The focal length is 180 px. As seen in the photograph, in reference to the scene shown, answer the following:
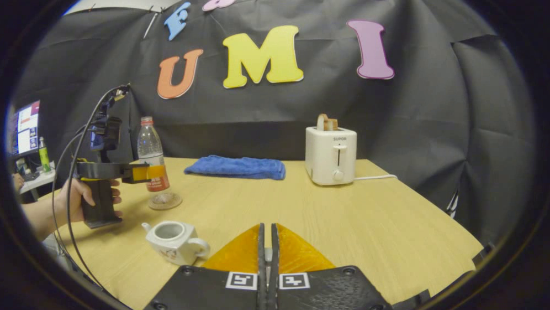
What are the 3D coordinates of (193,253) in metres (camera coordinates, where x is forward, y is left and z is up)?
(0.178, 0.105, -0.148)

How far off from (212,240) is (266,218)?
0.391 feet

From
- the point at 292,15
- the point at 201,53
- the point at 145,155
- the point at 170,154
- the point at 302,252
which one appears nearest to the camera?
the point at 302,252

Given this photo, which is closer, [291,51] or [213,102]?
[291,51]

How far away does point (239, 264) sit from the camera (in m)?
0.081

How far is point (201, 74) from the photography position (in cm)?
73.8

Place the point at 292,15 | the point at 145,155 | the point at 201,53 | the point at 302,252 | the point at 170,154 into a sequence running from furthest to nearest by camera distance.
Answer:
the point at 170,154 > the point at 201,53 > the point at 292,15 > the point at 145,155 > the point at 302,252

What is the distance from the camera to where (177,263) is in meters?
0.166

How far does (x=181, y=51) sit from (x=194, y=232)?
3.512 feet

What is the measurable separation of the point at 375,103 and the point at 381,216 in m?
0.483

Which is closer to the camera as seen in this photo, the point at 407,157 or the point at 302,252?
the point at 302,252

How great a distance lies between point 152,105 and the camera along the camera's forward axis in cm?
81.0

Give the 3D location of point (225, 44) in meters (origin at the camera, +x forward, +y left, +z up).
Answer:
(0.676, 0.244, 0.614)

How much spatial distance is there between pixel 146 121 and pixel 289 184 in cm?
42.1

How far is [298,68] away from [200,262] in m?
0.732

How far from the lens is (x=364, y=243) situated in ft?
0.724

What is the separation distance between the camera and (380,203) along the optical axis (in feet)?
1.116

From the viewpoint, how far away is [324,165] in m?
0.460

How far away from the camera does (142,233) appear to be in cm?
22.8

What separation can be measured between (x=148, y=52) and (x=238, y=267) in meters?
1.428

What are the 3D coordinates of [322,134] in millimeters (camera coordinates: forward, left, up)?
(447, -124, 61)

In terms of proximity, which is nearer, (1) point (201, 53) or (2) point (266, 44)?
(2) point (266, 44)

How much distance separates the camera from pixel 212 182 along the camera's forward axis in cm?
52.0
